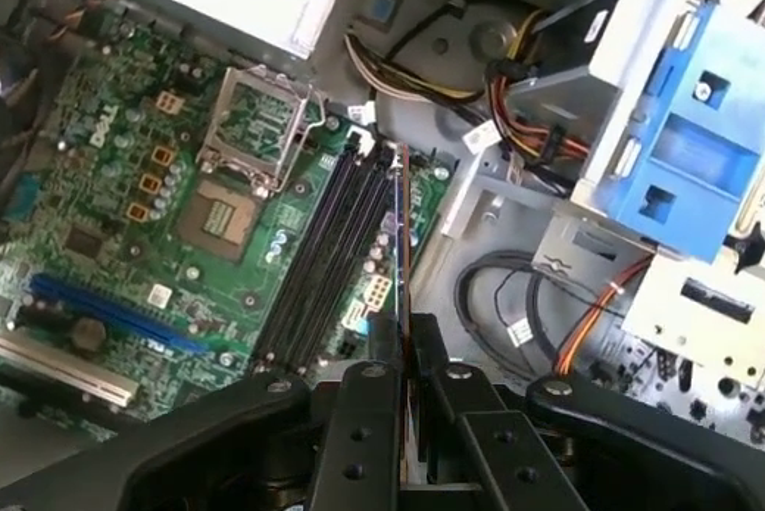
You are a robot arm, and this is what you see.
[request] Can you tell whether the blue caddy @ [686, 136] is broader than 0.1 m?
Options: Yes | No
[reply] No
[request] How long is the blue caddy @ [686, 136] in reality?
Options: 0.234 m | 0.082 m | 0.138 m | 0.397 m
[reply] 0.082 m
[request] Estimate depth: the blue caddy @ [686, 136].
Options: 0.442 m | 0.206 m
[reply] 0.206 m
